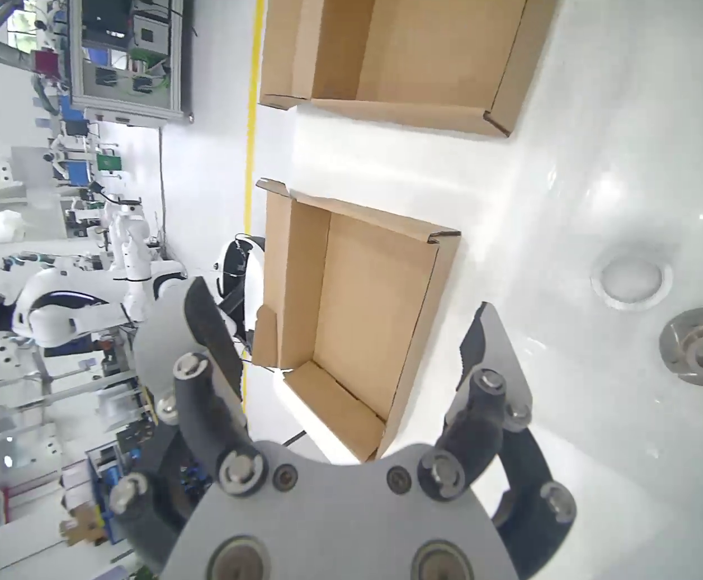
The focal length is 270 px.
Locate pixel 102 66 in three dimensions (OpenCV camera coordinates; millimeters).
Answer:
(-2016, -1811, 1872)

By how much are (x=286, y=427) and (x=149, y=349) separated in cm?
251.7

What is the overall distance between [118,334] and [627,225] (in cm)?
459.2

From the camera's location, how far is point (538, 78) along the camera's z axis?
0.215m

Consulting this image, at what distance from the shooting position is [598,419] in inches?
8.92

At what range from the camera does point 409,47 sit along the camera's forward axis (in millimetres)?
282

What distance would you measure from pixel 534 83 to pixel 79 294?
1.442 m

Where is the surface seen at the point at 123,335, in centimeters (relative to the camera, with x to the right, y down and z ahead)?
(-297.2, 59.0, 325.1)

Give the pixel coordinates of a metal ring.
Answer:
(674,349)

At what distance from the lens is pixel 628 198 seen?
0.628 ft

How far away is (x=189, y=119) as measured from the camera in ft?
7.837

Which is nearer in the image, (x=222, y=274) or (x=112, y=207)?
(x=112, y=207)

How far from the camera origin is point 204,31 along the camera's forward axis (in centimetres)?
194.5

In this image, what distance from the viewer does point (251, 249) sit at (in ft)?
5.003

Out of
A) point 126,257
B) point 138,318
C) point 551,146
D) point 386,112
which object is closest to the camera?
point 551,146

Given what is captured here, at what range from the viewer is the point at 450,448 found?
67 mm

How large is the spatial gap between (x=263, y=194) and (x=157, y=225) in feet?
9.479

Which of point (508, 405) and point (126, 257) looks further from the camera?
point (126, 257)

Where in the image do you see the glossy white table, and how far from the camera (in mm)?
[579, 132], 204 mm
